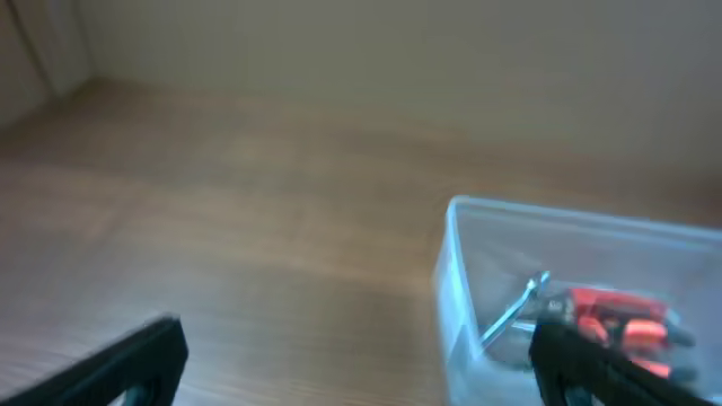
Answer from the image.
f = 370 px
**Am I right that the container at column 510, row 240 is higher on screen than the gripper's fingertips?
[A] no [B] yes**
B

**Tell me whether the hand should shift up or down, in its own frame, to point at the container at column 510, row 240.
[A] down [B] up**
A

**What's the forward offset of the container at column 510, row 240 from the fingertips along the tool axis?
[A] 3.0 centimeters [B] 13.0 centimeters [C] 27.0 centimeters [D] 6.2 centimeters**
C

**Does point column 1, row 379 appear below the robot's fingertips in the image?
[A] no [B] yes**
B

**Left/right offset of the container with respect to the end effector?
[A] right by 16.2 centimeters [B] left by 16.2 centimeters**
A

